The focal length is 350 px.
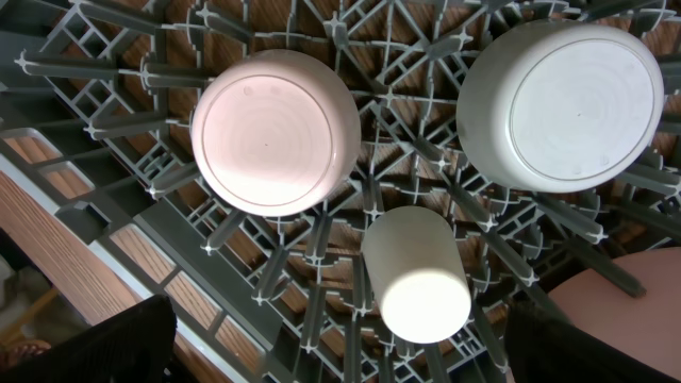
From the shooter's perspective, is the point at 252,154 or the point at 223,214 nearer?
the point at 252,154

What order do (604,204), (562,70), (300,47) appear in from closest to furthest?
(562,70), (300,47), (604,204)

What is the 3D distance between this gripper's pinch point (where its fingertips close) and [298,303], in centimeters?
26.2

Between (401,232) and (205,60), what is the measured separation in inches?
8.23

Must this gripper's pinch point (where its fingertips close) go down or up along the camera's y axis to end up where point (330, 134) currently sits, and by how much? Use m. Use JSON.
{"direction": "up", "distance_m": 0.068}

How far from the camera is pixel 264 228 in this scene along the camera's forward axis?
1.034 ft

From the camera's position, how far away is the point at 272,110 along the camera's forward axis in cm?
20.4

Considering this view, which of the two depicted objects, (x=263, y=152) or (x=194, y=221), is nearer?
(x=263, y=152)

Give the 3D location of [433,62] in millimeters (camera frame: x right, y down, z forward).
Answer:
(70, -99, 262)

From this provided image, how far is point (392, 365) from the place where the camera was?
34.3cm

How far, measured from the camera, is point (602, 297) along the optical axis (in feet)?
0.82

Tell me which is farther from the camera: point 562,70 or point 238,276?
point 238,276

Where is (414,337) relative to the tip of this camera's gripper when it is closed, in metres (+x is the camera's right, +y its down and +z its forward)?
(0.048, 0.060, 0.126)

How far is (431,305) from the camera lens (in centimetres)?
21.3

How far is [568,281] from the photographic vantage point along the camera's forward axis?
290 millimetres

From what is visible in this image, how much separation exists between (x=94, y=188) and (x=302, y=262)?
17.9cm

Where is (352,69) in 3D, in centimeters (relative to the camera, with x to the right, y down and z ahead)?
(0.9, -9.7, 27.4)

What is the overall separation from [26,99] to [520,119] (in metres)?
0.36

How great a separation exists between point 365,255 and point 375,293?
45mm

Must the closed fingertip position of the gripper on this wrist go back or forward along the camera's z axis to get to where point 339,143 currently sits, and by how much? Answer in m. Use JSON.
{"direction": "forward", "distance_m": 0.115}

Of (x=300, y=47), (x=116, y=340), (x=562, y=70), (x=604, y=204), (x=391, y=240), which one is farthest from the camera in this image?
(x=604, y=204)

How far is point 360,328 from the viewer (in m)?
0.34

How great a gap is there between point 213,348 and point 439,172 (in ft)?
0.75

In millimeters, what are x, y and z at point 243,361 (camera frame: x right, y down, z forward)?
(-85, 145, 295)

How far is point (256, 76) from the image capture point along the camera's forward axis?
7.82 inches

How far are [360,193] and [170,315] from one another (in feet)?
0.73

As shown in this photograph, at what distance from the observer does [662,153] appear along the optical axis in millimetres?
278
